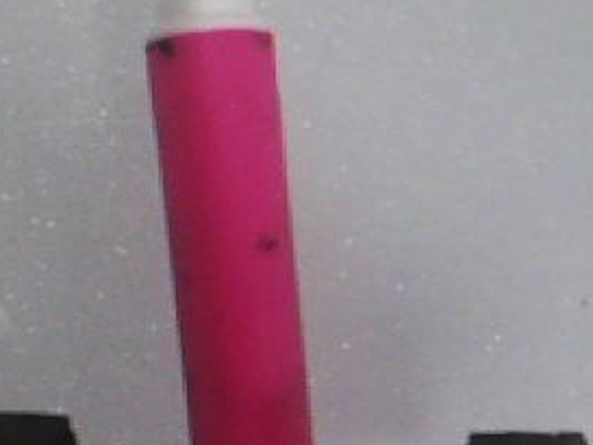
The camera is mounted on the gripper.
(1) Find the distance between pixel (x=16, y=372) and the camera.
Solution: 13.9 cm
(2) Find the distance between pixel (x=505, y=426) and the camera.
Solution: 14.5 cm
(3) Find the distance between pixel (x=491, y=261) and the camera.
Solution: 14.4 cm
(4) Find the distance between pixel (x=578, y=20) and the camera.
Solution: 14.3 cm
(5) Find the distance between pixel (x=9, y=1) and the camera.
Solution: 13.6 cm
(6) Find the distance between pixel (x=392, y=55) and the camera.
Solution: 14.1 cm
